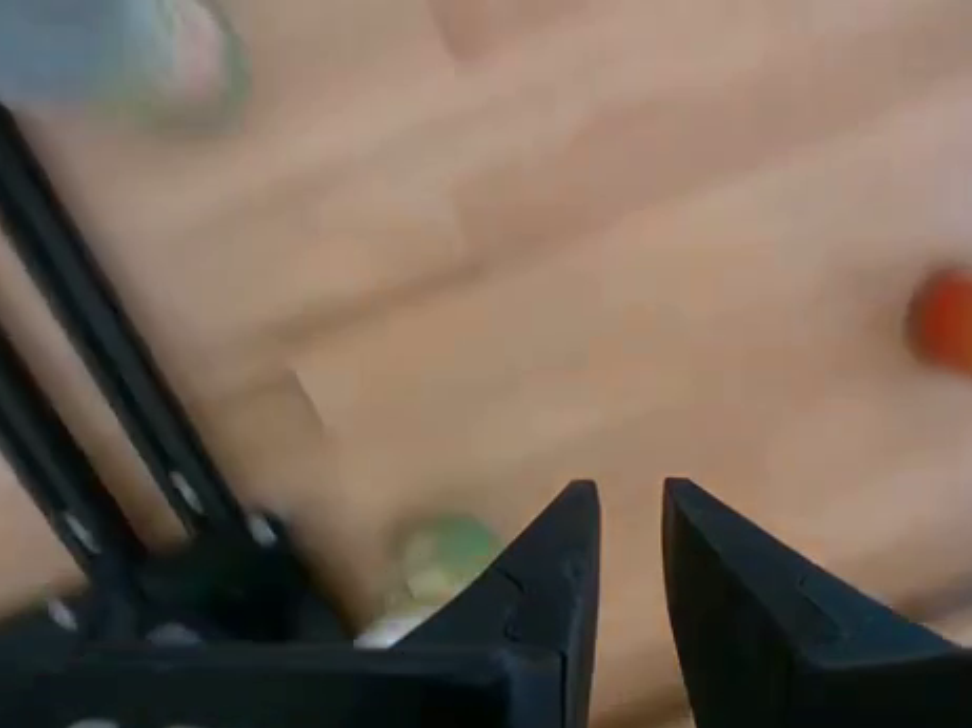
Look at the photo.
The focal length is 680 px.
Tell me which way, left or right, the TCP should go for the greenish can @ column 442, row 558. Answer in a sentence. I'd say left.
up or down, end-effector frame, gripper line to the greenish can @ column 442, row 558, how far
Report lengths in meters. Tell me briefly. Just 0.148 m down.
